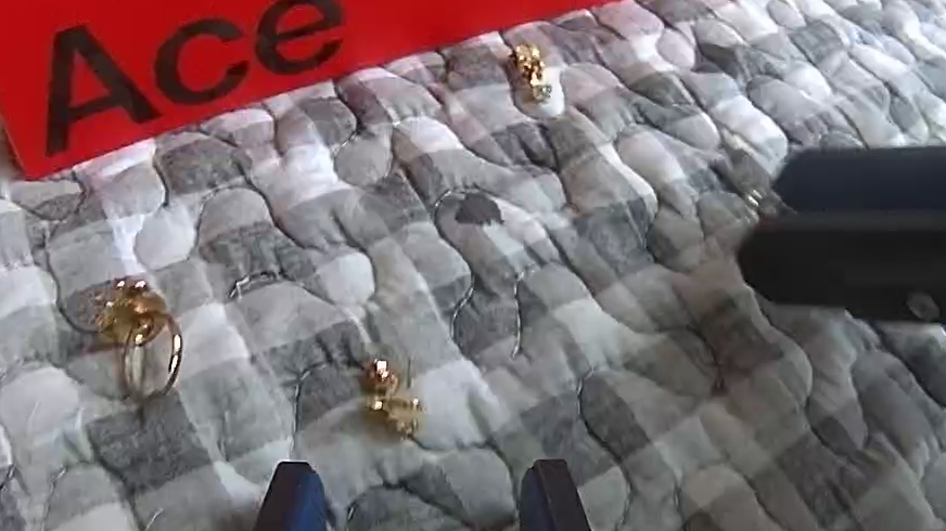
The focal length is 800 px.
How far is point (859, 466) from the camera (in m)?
0.130
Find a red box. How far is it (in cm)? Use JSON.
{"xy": [130, 25], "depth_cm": 15.0}
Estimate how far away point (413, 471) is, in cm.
12.8
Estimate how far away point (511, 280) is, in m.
0.154
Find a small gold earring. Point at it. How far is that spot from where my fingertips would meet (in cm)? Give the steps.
Where the fingertips would meet: at (430, 476), depth ≈ 13.1 cm
Small gold earring: at (388, 406), depth ≈ 13.5 cm
Ahead = object depth − fingertip depth = 13.5 − 13.1 = 0.4 cm
Right of the fingertips ≈ -0.7 cm
Down from the fingertips ≈ -1.1 cm
Straight-line distance = √(ahead² + right² + down²) = √(0.4² + (-0.7)² + (-1.1)²) = 1.4 cm
